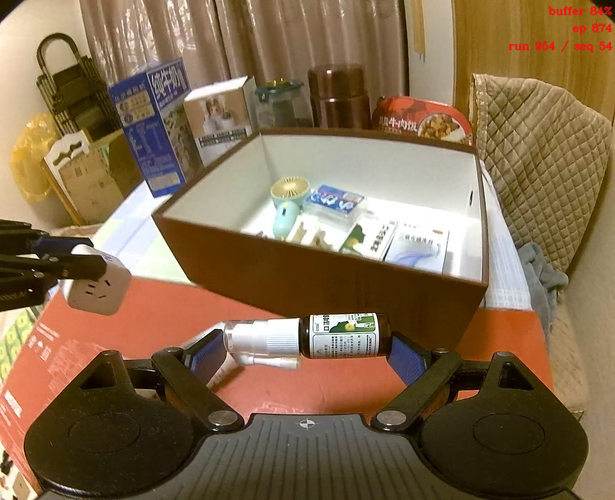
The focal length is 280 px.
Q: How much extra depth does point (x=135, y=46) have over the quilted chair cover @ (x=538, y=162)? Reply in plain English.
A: 63.0 cm farther.
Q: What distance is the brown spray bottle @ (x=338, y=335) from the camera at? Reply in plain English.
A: Close to 12.4 cm.
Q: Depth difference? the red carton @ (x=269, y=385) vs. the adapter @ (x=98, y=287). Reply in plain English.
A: It's 9.4 cm farther away.
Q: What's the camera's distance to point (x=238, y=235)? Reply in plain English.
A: Somewhere near 23.9 cm.
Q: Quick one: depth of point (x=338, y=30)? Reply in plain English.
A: It's 97.4 cm away.
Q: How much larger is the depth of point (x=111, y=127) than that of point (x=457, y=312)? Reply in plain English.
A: 125.2 cm more distance.
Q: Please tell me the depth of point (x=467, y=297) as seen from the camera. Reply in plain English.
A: 17.7 cm from the camera.
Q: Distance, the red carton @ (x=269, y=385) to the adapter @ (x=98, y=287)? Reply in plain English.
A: Somewhere around 18.0 cm.
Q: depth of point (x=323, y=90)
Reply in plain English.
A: I'd estimate 44.4 cm.
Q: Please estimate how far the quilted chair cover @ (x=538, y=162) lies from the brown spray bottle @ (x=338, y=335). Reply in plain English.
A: Estimated: 65.6 cm.
